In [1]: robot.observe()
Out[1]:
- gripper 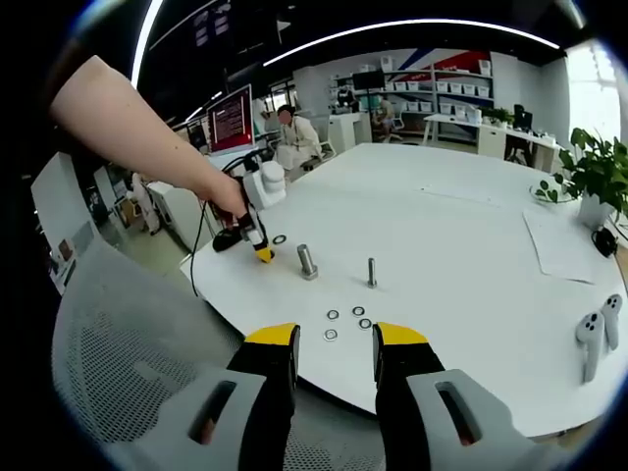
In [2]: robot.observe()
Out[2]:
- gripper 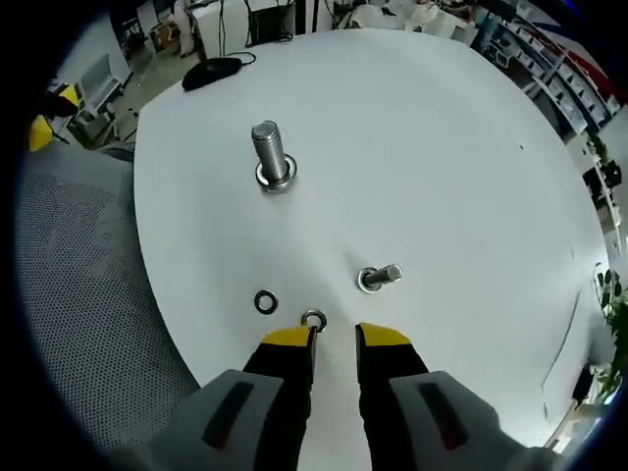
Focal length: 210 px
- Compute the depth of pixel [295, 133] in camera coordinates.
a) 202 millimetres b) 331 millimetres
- a) 202 millimetres
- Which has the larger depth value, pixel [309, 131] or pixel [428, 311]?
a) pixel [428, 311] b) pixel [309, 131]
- b) pixel [309, 131]
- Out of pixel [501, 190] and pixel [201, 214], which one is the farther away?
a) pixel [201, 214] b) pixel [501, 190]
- b) pixel [501, 190]
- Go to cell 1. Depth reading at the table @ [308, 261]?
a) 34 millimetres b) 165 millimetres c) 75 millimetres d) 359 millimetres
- d) 359 millimetres
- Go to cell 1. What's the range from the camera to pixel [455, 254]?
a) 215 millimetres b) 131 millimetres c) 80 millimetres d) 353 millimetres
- d) 353 millimetres
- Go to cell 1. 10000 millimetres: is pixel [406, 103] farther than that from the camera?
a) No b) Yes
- a) No
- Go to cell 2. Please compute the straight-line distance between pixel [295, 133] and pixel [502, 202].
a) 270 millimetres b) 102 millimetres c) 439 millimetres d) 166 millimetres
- a) 270 millimetres
